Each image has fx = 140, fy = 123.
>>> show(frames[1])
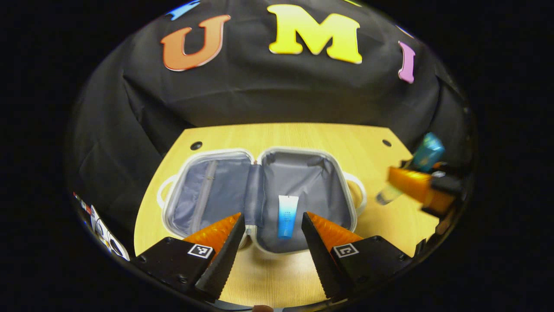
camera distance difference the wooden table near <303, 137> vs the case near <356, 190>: 18.0cm
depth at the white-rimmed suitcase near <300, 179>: 36.1cm
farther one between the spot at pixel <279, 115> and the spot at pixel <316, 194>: The spot at pixel <279, 115>
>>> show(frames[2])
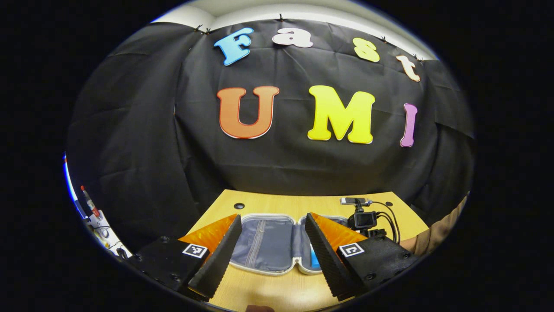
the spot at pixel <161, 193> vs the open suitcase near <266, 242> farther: The spot at pixel <161, 193>
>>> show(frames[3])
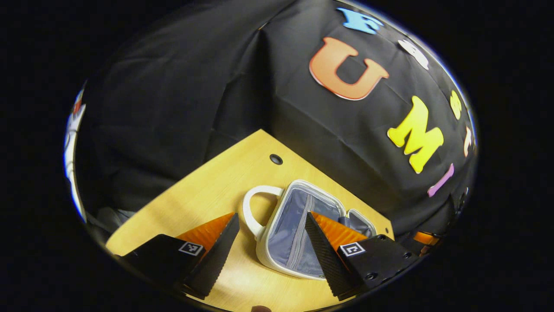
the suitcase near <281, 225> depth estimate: 23.1cm
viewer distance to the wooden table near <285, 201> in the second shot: 64.2cm
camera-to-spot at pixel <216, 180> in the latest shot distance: 27.6cm
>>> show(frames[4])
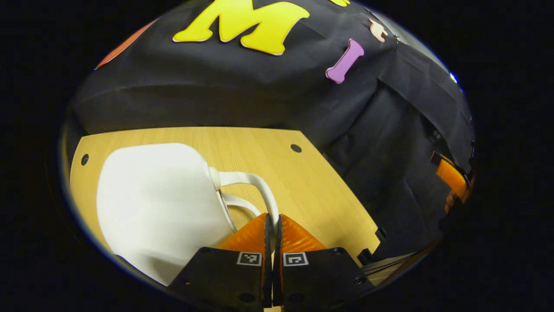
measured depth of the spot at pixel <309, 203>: 37.9cm
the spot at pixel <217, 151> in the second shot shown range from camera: 66.8cm
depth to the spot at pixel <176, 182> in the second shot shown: 61.2cm
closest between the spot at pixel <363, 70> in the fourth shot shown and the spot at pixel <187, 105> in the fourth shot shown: The spot at pixel <187, 105> in the fourth shot shown
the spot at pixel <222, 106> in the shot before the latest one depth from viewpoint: 55.7cm
